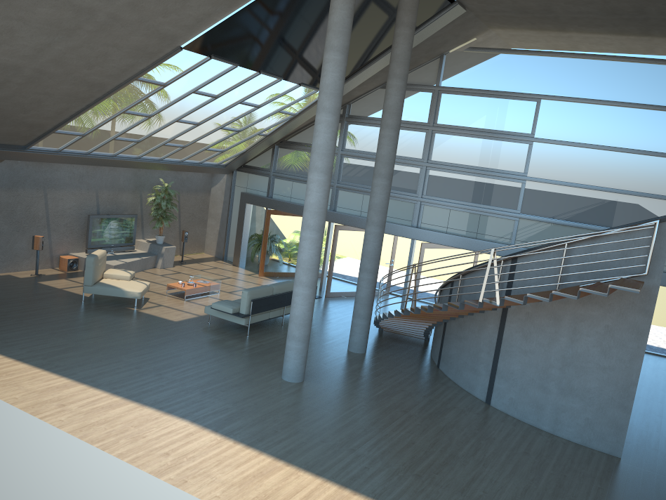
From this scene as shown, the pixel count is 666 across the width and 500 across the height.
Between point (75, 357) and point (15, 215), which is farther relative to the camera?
point (15, 215)

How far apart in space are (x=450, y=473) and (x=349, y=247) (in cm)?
947

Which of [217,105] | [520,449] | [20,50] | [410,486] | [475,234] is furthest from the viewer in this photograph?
[475,234]

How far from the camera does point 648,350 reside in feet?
51.6

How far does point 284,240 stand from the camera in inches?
724

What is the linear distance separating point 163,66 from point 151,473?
742cm

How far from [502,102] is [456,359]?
21.5 ft

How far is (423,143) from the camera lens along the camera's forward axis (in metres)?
15.5

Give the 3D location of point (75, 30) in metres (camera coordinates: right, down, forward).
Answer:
(-3.91, -3.33, 9.53)

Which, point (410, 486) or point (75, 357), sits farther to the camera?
point (75, 357)

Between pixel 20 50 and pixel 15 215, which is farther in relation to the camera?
pixel 15 215

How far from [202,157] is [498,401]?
1087 centimetres

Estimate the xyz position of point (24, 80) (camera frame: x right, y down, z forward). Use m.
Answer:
(-5.18, -2.84, 10.55)

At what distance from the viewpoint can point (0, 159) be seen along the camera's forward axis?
43.1ft

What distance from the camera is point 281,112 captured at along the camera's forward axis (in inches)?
613

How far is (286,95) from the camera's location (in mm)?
14628

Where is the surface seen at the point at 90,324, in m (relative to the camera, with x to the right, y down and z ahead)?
(-4.60, 1.40, 11.84)

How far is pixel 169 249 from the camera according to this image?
57.5ft

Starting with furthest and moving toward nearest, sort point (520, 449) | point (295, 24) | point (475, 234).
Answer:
1. point (475, 234)
2. point (295, 24)
3. point (520, 449)

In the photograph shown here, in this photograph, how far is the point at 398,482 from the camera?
296 inches

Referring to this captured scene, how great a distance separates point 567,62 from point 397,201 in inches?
201

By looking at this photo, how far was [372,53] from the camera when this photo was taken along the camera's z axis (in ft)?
44.7

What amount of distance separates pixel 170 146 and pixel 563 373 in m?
10.8
